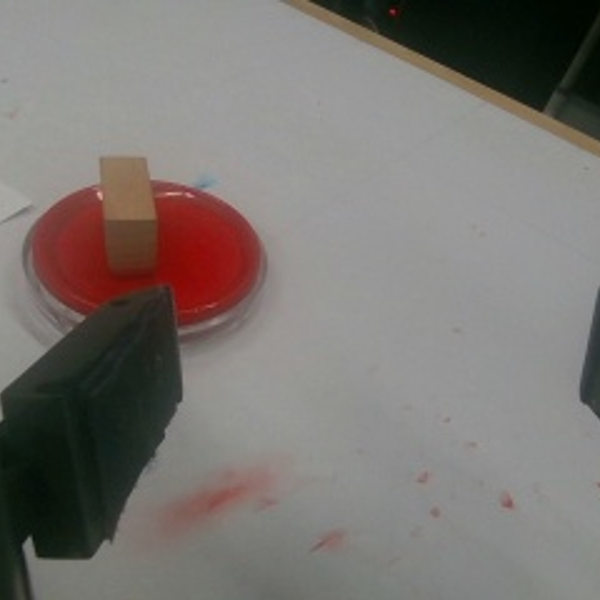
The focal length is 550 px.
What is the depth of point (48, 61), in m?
0.295
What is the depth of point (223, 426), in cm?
16.1
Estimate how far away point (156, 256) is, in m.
0.171
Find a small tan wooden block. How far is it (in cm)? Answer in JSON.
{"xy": [131, 231], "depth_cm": 16.2}
